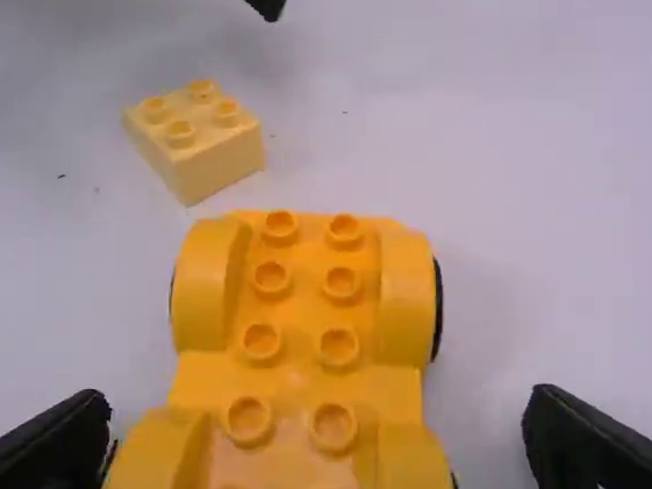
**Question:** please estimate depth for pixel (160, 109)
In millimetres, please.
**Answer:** 145 millimetres

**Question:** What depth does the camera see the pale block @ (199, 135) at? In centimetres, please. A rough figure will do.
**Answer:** 14 centimetres

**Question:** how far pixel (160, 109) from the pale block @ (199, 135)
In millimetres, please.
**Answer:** 16 millimetres

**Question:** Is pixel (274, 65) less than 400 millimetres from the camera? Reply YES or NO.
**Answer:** YES

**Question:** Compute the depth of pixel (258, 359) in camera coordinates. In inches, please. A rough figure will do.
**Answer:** 4 inches

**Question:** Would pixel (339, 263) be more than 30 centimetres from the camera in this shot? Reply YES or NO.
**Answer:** NO

